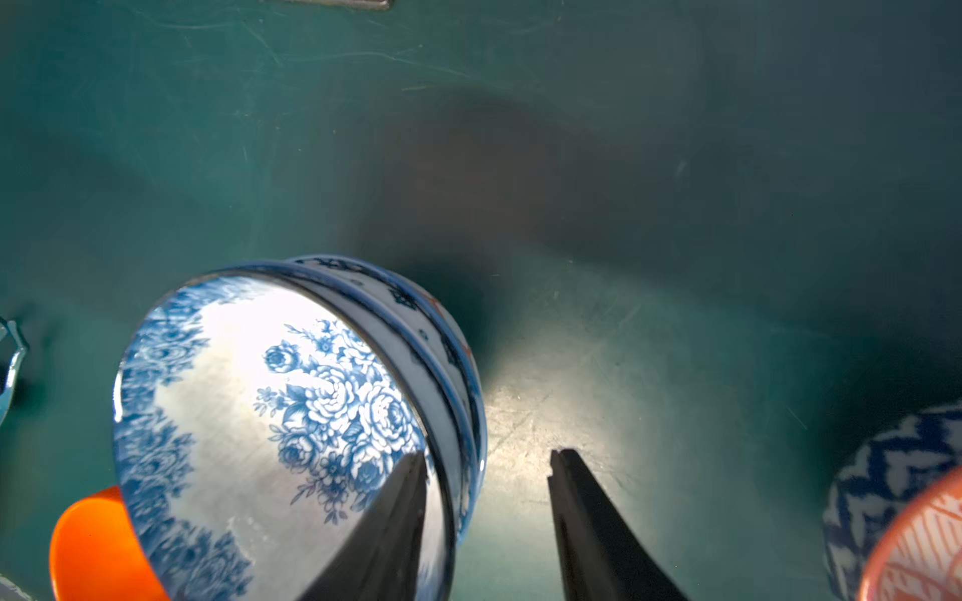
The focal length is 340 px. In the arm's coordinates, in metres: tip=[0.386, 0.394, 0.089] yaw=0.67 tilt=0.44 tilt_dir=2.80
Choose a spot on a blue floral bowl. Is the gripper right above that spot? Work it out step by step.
Blue floral bowl: pixel (275, 391)
Where the gripper would land: (526, 384)
Gap right in the picture ~ -0.093 m
Gap up in the picture ~ 0.008 m (measured in the arm's xy plane; from this camera angle, the point appears below the landing spot)
Picture right, in the arm's axes = (cos(yaw), sin(yaw)) = (cos(0.67), sin(0.67)) = (0.784, 0.621)
Picture up, in the arm's axes = (-sin(yaw), cos(yaw)) = (-0.621, 0.784)
Move = gap right * picture right + gap up * picture up = -0.093 * (0.784, 0.621) + 0.008 * (-0.621, 0.784) = (-0.078, -0.051) m
Goal = tip + move = (0.386, 0.394) + (-0.078, -0.051) = (0.308, 0.343) m
Distance to move = sqrt((-0.078)**2 + (-0.051)**2) = 0.093 m
Lined up (within 0.02 m)? 0.093 >= 0.02, so no
